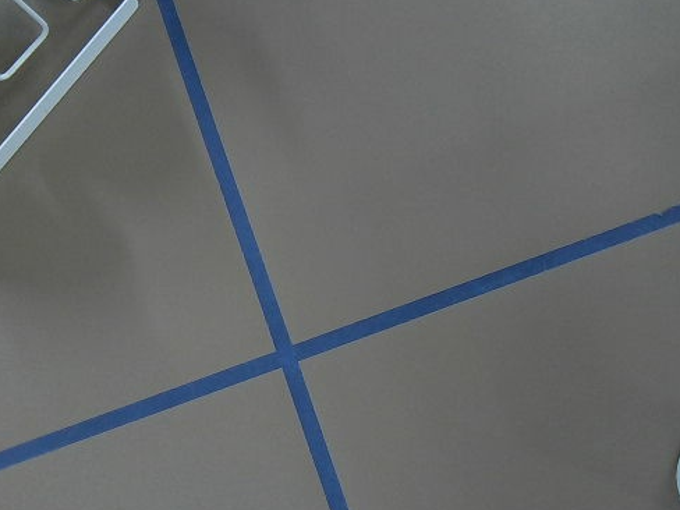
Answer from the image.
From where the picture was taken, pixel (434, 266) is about 38.1 centimetres away.
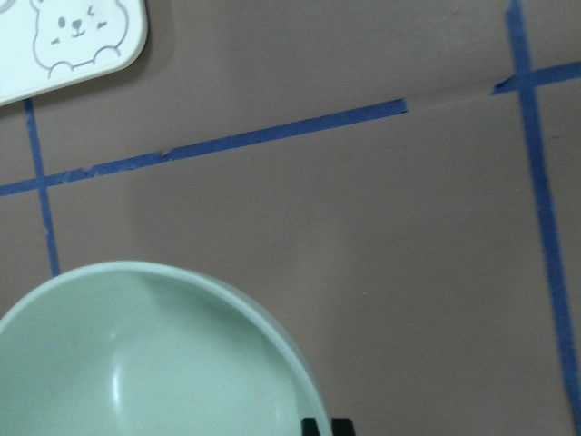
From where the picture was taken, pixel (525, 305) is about 26.9 centimetres away.
